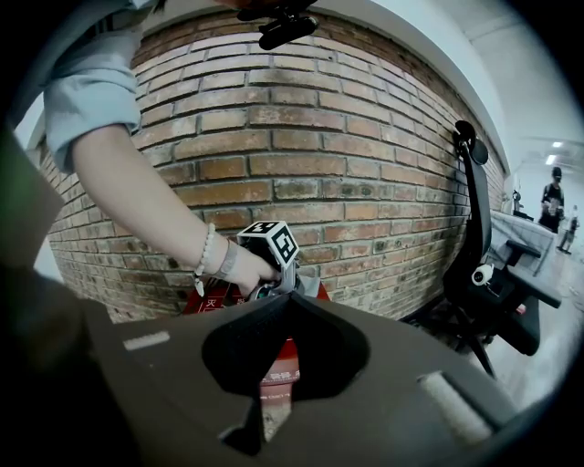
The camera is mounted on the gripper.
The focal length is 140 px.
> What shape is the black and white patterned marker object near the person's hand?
It is shaped like a cube.
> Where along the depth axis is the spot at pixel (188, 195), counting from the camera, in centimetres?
~28 cm.
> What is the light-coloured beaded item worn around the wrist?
A bracelet
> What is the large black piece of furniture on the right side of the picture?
An office chair
